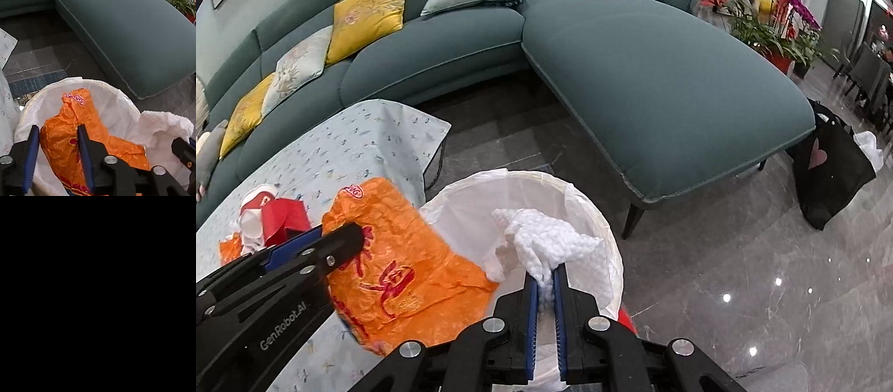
The orange wrapper seen at (70, 126) — depth? Measure in inches. Format: JSON
Answer:
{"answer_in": 4.5}
If I'm looking through this camera, how far away is the spot at pixel (38, 7)? Measure in inches. Format: JSON
Answer:
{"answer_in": 32.2}
What's the spatial distance between the orange wrapper seen at (70, 126) and the spot at pixel (38, 7)? Measure in inches. Format: JSON
Answer:
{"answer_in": 37.5}
Between the spot at pixel (78, 136) and the spot at pixel (101, 61), what's the distance? Measure in inches. Format: JSON
Answer:
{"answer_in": 20.5}
Is the spot at pixel (48, 137) nearer the camera than the spot at pixel (101, 61) is? Format: JSON
Answer:
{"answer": true}
Tell me how far into the scene the spot at pixel (12, 127) sits, measured from the camera. Measure in inches. Format: JSON
Answer:
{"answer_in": 9.3}
Tell me how far it is between the spot at pixel (38, 183) and the spot at pixel (48, 137). Measure in inches. Format: JSON
Answer:
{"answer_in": 5.7}
